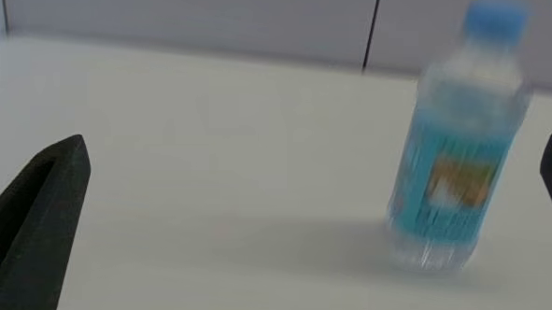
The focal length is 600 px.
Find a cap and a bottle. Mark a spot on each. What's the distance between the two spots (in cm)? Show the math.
Cap: at (495, 17), depth ≈ 32.4 cm
Bottle: at (474, 94), depth ≈ 33.8 cm
Difference in the image plane ≈ 4.1 cm
Depth difference = 33.8 − 32.4 = 1.4 cm
Straight-line distance = √(difference in the image plane² + depth difference²) = √(4.1² + 1.4²) = 4.3 cm
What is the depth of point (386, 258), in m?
0.411
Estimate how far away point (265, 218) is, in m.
0.434
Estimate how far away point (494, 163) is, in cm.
36.0
